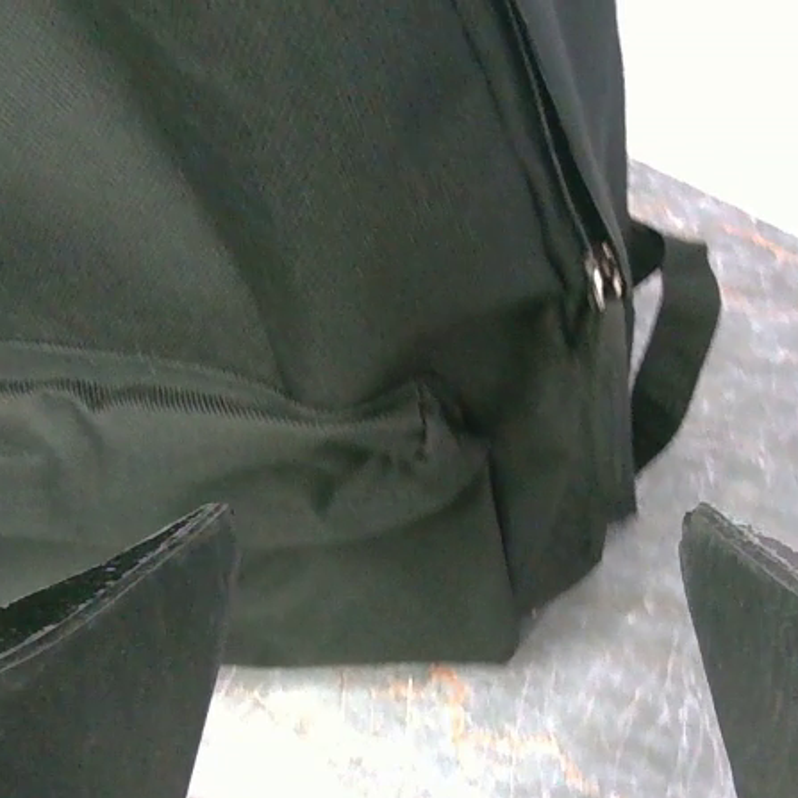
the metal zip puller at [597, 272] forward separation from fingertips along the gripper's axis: 5.3 cm
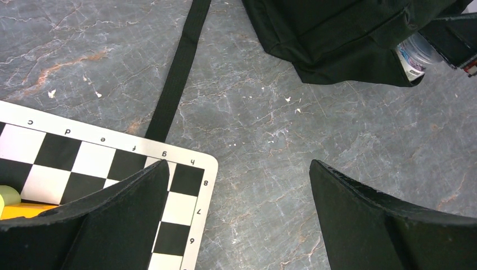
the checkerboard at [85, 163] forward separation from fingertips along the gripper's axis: 7.3 cm
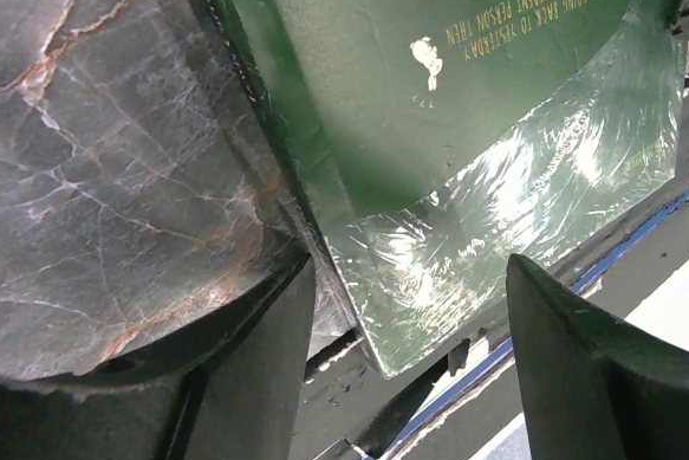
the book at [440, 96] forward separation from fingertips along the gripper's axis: 2.6 cm
